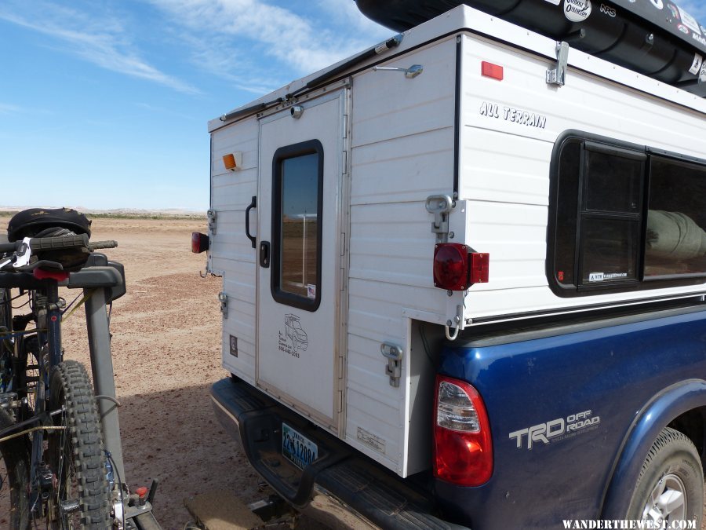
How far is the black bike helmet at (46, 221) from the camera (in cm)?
238.7
